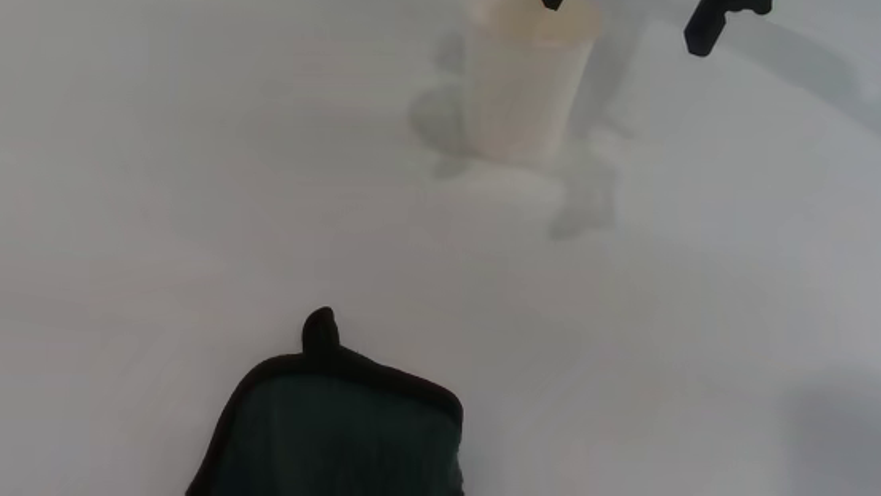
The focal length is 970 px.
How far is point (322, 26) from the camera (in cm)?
62.0
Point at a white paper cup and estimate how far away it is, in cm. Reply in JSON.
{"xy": [528, 50], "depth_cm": 46.5}
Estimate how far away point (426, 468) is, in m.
0.34
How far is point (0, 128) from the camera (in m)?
0.50
